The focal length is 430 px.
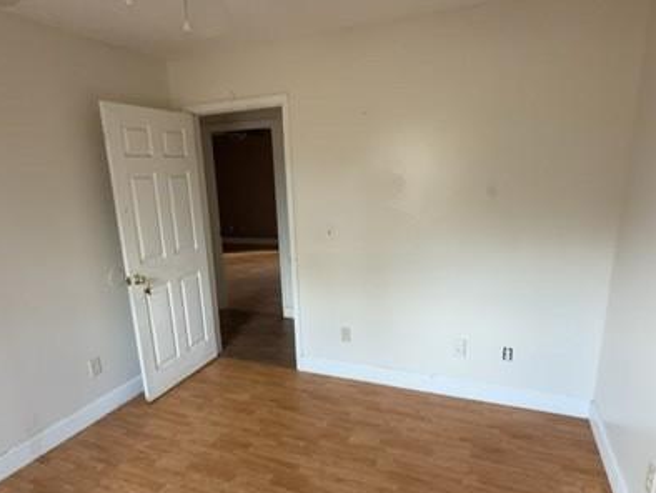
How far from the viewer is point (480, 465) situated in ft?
7.02

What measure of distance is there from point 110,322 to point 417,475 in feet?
6.91

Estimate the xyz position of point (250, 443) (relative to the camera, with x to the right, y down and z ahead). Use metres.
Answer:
(-0.45, 1.13, 2.34)

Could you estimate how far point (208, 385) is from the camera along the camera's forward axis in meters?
3.04

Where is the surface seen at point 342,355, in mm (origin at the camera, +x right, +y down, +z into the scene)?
(99, 825, 3130)

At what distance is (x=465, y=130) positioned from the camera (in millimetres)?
2559

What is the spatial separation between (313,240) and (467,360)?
4.31 feet

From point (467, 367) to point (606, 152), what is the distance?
1.46 metres

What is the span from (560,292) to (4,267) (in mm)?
3026

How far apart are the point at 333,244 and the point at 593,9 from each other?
187cm

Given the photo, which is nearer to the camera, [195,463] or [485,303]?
[195,463]

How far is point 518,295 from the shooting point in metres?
2.58

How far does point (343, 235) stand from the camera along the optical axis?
297 centimetres

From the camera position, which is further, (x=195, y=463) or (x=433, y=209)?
(x=433, y=209)

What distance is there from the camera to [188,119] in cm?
317

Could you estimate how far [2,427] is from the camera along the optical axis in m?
2.09

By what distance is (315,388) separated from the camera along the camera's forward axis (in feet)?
9.76

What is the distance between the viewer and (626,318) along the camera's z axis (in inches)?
80.2

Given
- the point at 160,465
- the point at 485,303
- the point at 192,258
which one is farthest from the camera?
the point at 192,258

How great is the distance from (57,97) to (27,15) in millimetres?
391

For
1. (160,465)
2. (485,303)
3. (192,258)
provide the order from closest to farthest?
1. (160,465)
2. (485,303)
3. (192,258)

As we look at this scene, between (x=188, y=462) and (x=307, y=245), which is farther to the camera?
(x=307, y=245)

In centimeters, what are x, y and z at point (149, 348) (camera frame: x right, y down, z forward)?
(-121, 70, 278)
